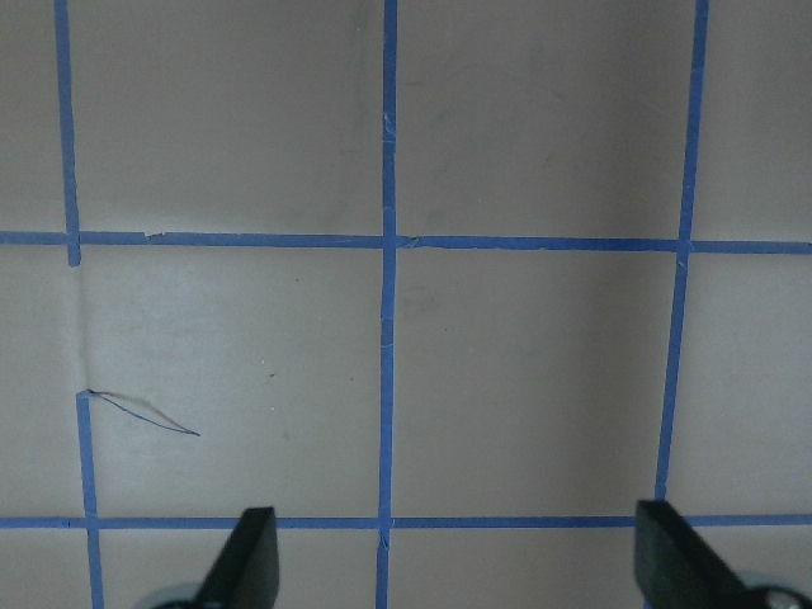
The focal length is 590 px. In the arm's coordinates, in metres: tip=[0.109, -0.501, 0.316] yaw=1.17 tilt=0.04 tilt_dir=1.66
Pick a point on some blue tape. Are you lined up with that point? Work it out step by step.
Blue tape: pixel (66, 95)
Where the gripper would land: (410, 340)
Offset right in the image ≈ -0.253 m
Offset up in the image ≈ 0.195 m
Image right, in the arm's axes = (cos(yaw), sin(yaw)) = (cos(1.17), sin(1.17)) = (0.390, 0.921)
Image up, in the arm's axes = (-sin(yaw), cos(yaw)) = (-0.921, 0.390)
Move = offset right × image right + offset up × image up = -0.253 × (0.390, 0.921) + 0.195 × (-0.921, 0.390) = (-0.278, -0.157) m
New position = tip + move = (0.109, -0.501) + (-0.278, -0.157) = (-0.169, -0.658) m
Distance to move = √((-0.278)² + (-0.157)²) = 0.319 m
Lined up (within 0.02 m)? 0.319 ≥ 0.02, so no
